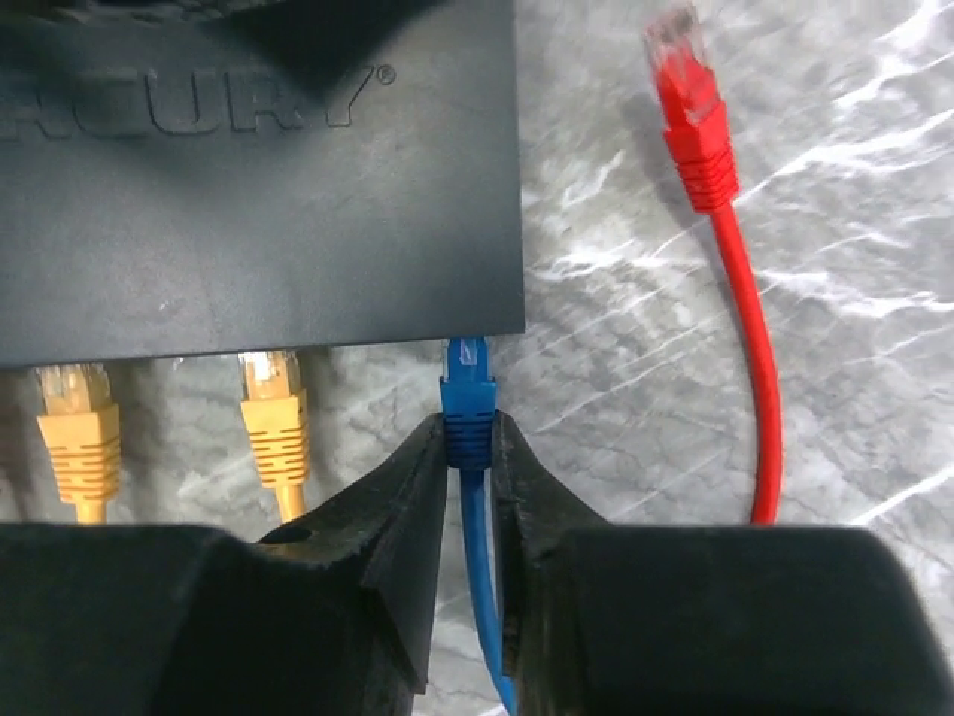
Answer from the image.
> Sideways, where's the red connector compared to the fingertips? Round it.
Right: 5 cm.
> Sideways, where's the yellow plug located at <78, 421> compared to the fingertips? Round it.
Left: 9 cm.
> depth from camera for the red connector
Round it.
About 13 cm.
